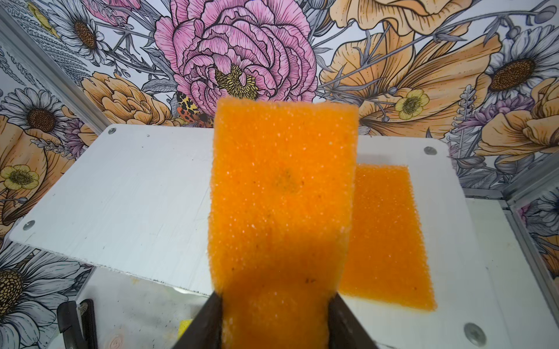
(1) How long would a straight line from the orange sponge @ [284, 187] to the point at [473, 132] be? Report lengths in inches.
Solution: 22.4
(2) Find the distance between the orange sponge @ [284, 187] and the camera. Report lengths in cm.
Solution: 8.5
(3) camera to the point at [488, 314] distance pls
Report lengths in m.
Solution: 0.138
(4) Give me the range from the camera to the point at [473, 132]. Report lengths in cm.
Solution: 43.2
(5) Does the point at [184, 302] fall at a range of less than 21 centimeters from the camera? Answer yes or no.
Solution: no
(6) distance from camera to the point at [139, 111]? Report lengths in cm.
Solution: 57.3
